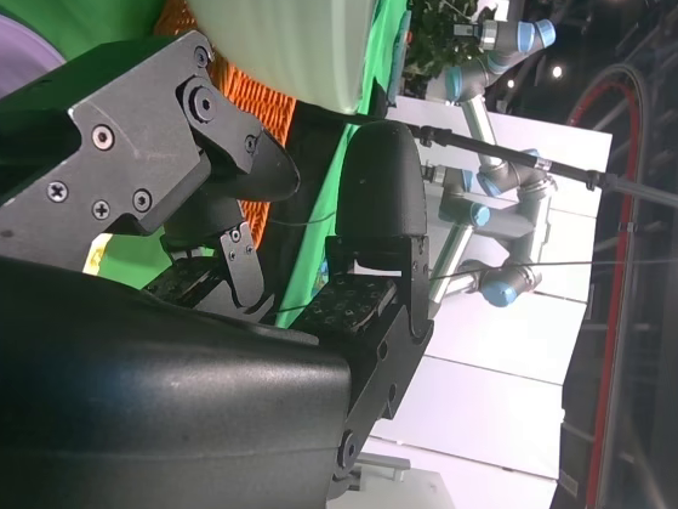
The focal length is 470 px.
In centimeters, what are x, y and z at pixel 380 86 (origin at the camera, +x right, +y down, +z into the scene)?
(10.9, -44.3, 122.5)

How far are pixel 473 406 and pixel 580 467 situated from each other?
9.863 feet

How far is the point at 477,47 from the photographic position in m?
1.23

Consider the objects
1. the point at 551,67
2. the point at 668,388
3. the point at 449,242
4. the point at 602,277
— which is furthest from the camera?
the point at 551,67

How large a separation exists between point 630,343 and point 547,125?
8.648 feet

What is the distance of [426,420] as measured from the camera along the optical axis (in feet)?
6.32

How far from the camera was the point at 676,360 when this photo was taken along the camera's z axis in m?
3.13

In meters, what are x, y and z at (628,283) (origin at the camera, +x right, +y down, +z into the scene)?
(2.363, 0.239, 3.708)

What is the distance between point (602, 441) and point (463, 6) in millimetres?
3802

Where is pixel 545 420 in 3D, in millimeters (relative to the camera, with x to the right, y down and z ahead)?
(850, 685, 1908)

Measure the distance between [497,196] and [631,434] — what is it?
9.669ft

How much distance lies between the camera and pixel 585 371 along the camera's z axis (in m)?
4.16

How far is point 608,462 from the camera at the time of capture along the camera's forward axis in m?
3.52

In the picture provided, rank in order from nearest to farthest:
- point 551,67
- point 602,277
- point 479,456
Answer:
point 479,456
point 602,277
point 551,67

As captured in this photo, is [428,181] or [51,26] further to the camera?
[428,181]

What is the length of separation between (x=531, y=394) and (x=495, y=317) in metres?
0.35

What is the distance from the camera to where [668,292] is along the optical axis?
3.27 metres

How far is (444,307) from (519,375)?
426 millimetres

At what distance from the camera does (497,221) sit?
5.636 ft

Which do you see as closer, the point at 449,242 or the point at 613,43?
the point at 449,242

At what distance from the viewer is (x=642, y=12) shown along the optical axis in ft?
12.82

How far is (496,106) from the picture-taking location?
501.3 cm

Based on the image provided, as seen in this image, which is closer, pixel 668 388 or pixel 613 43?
pixel 668 388
